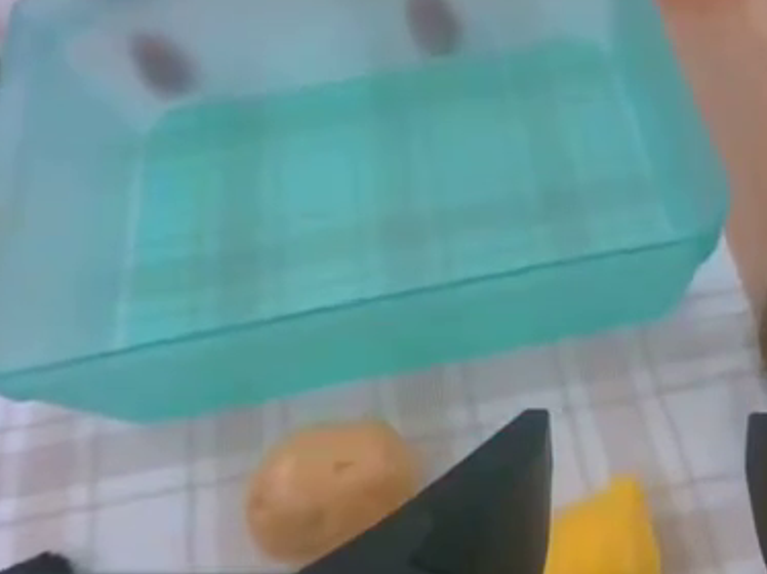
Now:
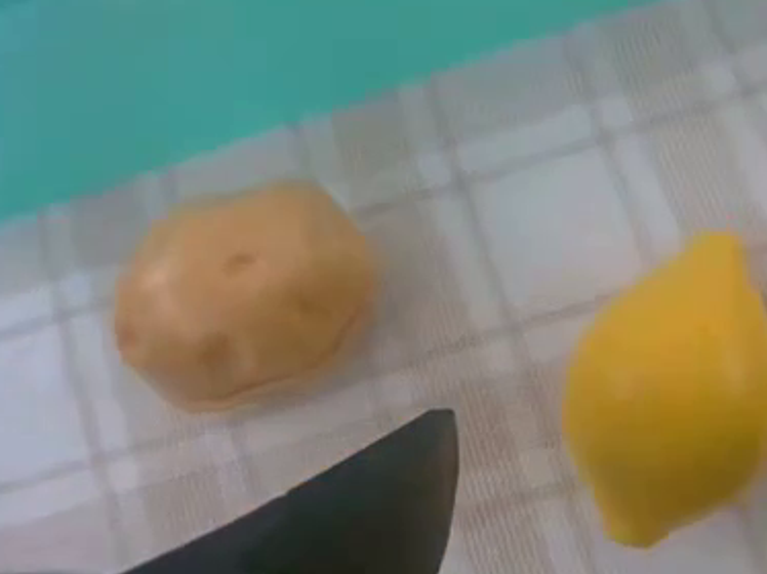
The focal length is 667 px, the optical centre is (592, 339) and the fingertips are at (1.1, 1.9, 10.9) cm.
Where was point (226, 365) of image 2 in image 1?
[317, 529]
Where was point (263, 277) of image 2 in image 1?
[354, 477]
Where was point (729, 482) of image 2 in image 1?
out of view
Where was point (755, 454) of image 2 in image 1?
out of view
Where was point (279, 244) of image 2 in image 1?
[367, 458]
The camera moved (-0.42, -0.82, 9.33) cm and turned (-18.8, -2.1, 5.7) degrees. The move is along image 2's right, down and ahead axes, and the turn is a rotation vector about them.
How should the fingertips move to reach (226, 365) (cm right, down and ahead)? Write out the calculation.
In image 1: (317, 529)
Lens distortion: small
Without the rotation = (317, 529) rotated by (18.8, 2.1, -5.7) degrees = (365, 328)
Disparity in x = 365 - 226 = 139 px
Pixels from centre = 365 - 592 = -227 px
Depth = (focal length * move right - pixels from centre * move ahead) / disparity = (667 * (-0.42) - (-227) * 9.33) / 139 = (-280.14 - (-2117.91)) / 139 = 1837.77 / 139 = 13.2 cm
Right of the camera = (x - centre x) * depth / focal length = (226 - 592) * 13.2 / 667 = -7.2 cm
Down from the camera = (y - centre y) * depth / focal length = (365 - 339) * 13.2 / 667 = 0.5 cm
From the fingertips = (right, down, depth) - fingertips = (-7.2, 0.5, 13.2) - (1.1, 1.9, 10.9) = (-8.3, -1.4, 2.3) cm
Is that point where the fingertips would close? no
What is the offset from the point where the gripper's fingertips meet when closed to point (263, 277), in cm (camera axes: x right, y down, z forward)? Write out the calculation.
In image 1: (354, 477)
Lens distortion: small
Without the rotation = (354, 477) rotated by (18.8, 2.1, -5.7) degrees = (389, 277)
Disparity in x = 389 - 263 = 126 px
Pixels from centre = 389 - 592 = -203 px
Depth = (focal length * move right - pixels from centre * move ahead) / disparity = (667 * (-0.42) - (-203) * 9.33) / 126 = (-280.14 - (-1893.99)) / 126 = 1613.85 / 126 = 12.8 cm
Right of the camera = (x - centre x) * depth / focal length = (263 - 592) * 12.8 / 667 = -6.3 cm
Down from the camera = (y - centre y) * depth / focal length = (277 - 339) * 12.8 / 667 = -1.2 cm
From the fingertips = (right, down, depth) - fingertips = (-6.3, -1.2, 12.8) - (1.1, 1.9, 10.9) = (-7.4, -3.1, 1.9) cm
Is that point where the fingertips would close? no
